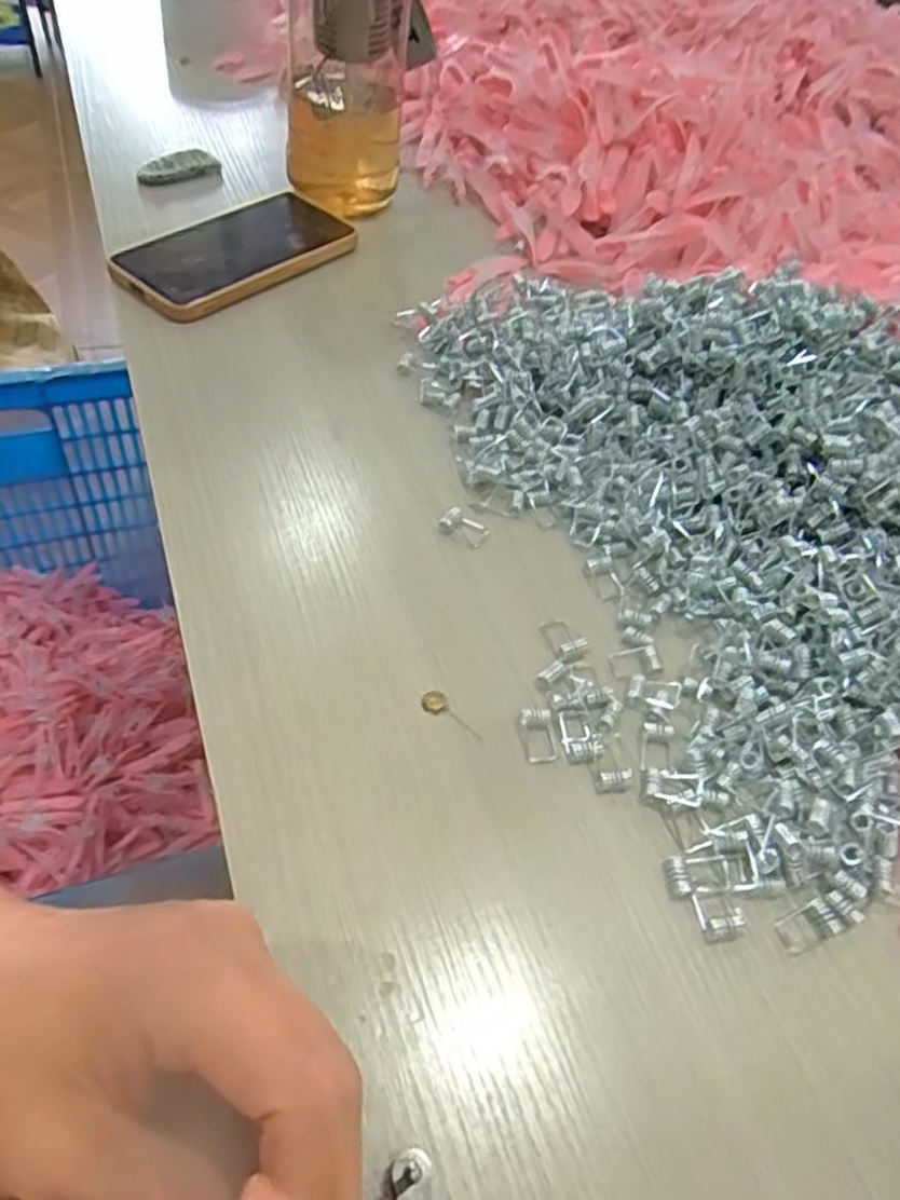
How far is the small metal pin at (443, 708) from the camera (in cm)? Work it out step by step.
Edge pixels: (420, 705), (481, 737)
Physical span ≈ 2.9 cm
Apparent span = √((481 − 420)² + (737 − 705)²) = 69 px
Focal length ≈ 790 px
Depth = focal length × physical span / apparent span = 790 × 2.9 / 69 = 33.2 cm
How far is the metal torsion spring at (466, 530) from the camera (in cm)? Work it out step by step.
Edge pixels: (442, 515), (483, 542)
Physical span ≈ 2.5 cm
Apparent span = √((483 − 442)² + (542 − 515)²) = 49 px
Depth = focal length × physical span / apparent span = 790 × 2.5 / 49 = 40.3 cm
